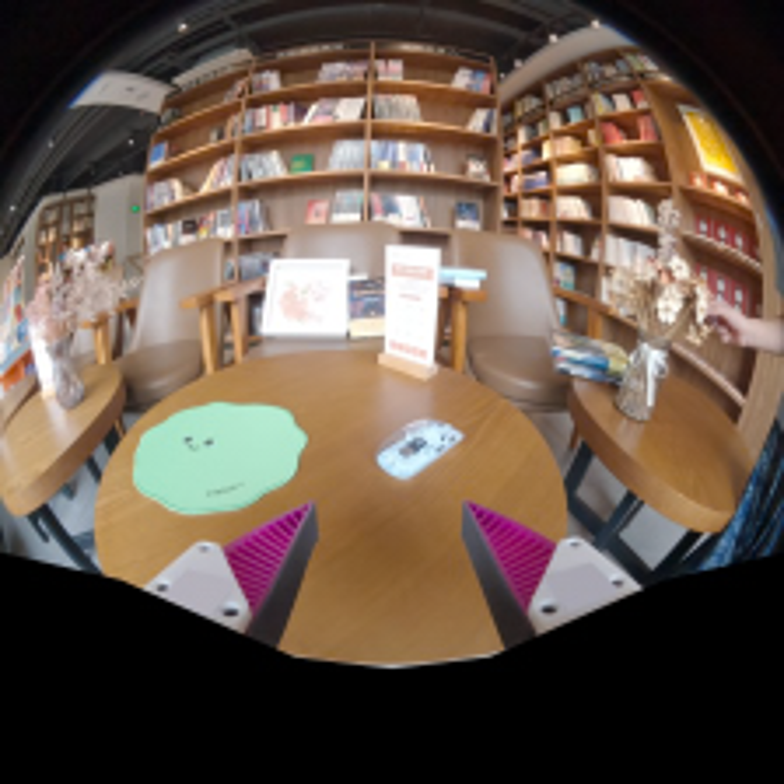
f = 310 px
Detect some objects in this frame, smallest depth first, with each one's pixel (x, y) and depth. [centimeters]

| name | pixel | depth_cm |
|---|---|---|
| green mouse pad | [215, 456] | 31.9 |
| glass vase | [645, 369] | 38.0 |
| white table sign | [411, 274] | 47.7 |
| brown leather chair | [166, 351] | 89.3 |
| framed picture | [302, 295] | 100.6 |
| book | [365, 295] | 102.2 |
| brown leather chair | [362, 243] | 106.8 |
| brown leather chair | [509, 330] | 113.7 |
| book | [302, 162] | 160.6 |
| book | [474, 166] | 161.9 |
| book | [348, 204] | 167.4 |
| book | [467, 215] | 184.3 |
| book | [316, 208] | 186.0 |

